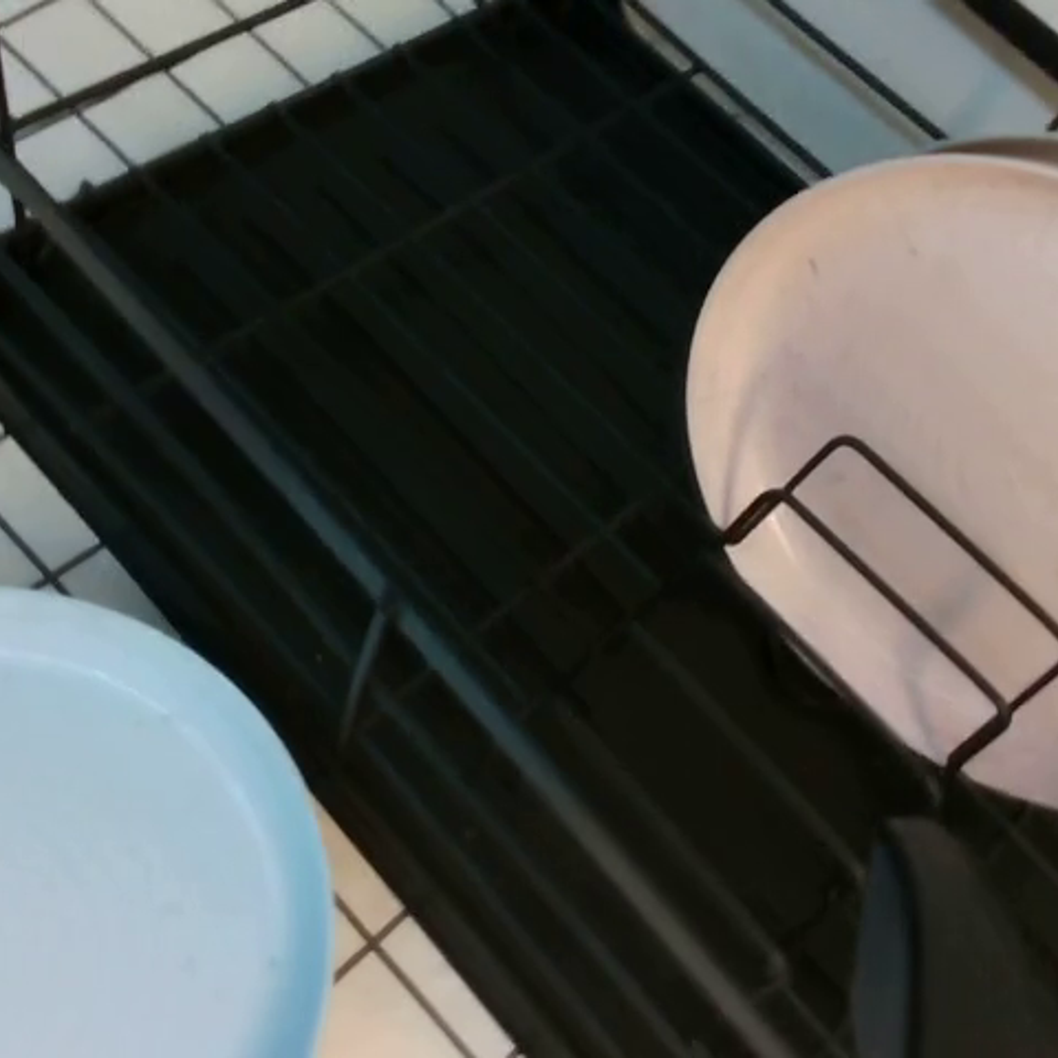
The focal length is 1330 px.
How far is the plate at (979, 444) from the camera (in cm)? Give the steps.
Actual span ≈ 18.7 cm
Opposite edges: (953, 148), (953, 752)
Span in pixels = 752 - 148 = 604 px
Depth = focal length · actual span / span in pixels = 1330 · 18.7 / 604 = 41.2 cm
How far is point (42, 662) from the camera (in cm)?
38.0
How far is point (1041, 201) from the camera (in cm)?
35.3
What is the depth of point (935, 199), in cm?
36.9
